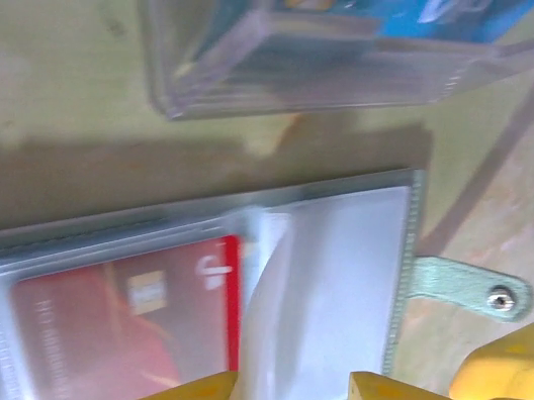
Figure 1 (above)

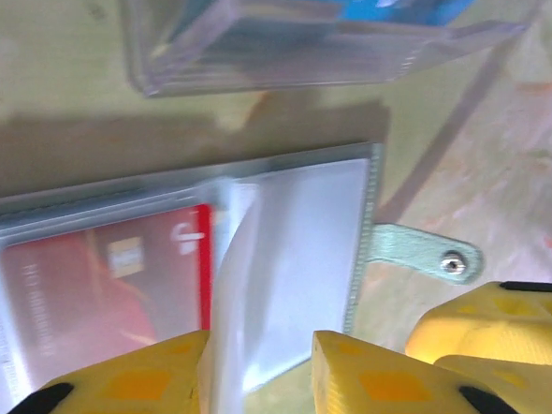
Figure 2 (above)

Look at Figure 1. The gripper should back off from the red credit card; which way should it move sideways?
right
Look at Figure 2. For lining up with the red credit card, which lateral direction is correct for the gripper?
left
